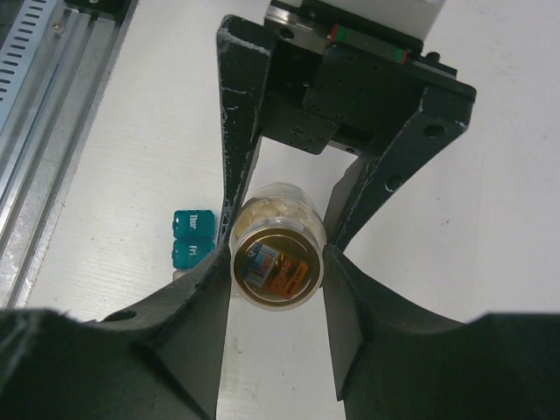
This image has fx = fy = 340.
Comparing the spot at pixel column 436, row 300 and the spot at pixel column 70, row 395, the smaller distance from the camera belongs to the spot at pixel column 70, row 395.
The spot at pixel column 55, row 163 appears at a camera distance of 14.2in.
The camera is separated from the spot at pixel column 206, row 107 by 15.2in.
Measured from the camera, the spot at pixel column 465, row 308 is 14.2in away.
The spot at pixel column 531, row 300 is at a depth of 14.5in.
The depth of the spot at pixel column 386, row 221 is 14.7in.
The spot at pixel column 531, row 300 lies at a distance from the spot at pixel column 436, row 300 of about 4.3in.
